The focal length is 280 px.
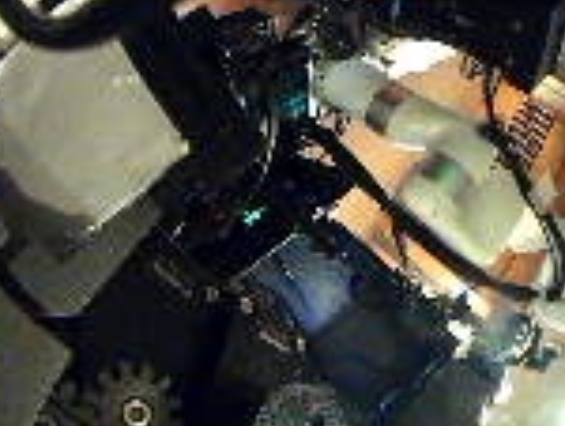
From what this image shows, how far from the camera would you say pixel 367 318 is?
765 mm

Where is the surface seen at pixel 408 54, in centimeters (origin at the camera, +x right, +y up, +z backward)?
(38.6, 45.6, -71.4)

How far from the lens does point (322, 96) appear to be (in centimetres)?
49.2

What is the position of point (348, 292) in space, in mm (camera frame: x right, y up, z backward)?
(184, -237, -847)

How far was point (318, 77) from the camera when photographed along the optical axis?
45.8 cm

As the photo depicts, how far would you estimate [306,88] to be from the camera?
47.4cm

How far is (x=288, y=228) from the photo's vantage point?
0.47 metres

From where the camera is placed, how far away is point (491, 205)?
31.6 cm

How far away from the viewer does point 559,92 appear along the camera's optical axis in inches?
144.74

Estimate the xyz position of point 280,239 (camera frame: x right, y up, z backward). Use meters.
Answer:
(-0.003, -0.041, -0.455)

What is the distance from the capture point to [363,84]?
1.368 ft

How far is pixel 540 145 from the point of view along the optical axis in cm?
432.5
